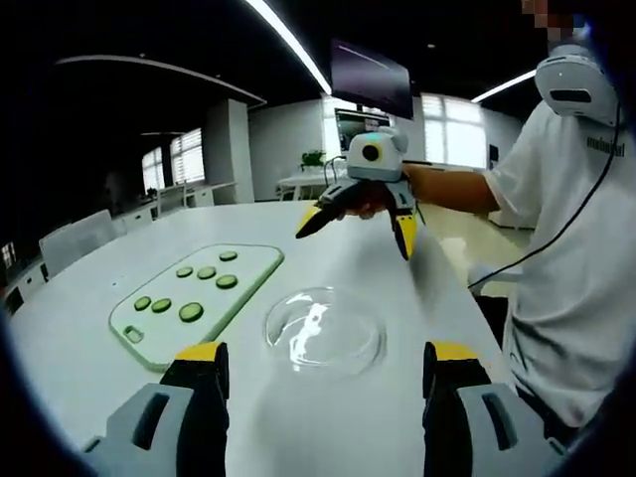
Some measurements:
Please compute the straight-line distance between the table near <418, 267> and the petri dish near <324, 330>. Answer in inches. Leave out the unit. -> 6.8
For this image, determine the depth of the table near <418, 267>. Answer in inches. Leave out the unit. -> 11.1
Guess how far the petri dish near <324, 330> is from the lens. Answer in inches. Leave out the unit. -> 7.3
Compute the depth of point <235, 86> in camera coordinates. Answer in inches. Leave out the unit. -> 110.7
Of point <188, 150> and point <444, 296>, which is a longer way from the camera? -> point <188, 150>
